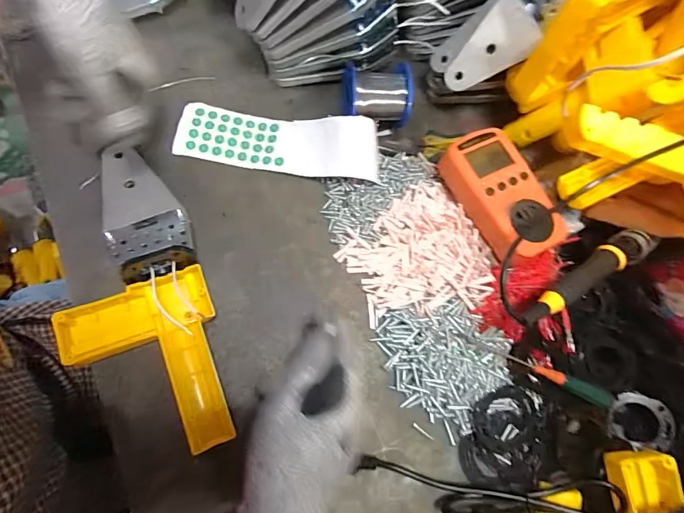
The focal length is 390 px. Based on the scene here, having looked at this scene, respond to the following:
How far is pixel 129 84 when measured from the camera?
309 mm

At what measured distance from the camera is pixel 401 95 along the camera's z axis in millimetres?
404

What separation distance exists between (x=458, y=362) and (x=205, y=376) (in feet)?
0.72

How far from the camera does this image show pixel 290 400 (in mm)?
240

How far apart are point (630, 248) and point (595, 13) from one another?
20.2cm

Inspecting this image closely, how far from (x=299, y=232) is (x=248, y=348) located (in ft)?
0.40

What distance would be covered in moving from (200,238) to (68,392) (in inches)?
9.00

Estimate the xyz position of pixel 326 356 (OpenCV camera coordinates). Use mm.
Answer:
(-10, 67, 263)

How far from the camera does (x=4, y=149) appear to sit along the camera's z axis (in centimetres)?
115.9

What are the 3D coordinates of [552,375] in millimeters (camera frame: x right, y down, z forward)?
(185, 105, 346)

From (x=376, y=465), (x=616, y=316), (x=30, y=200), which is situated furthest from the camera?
(x=30, y=200)

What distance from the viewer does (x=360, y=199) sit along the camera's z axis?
399mm

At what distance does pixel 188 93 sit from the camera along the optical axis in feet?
1.36

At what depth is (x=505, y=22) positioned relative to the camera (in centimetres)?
37.3

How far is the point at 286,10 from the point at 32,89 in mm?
266

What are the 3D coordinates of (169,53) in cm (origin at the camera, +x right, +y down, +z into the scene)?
(-18.9, -22.2, 43.0)

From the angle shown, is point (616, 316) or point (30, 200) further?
point (30, 200)

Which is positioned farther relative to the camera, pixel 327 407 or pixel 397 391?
pixel 397 391

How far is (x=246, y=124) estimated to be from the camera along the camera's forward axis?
415 millimetres

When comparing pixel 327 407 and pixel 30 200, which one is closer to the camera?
pixel 327 407

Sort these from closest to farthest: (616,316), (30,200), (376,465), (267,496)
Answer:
(267,496)
(376,465)
(616,316)
(30,200)

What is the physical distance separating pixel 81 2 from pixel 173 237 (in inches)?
6.90

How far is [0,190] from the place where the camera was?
1.11 m
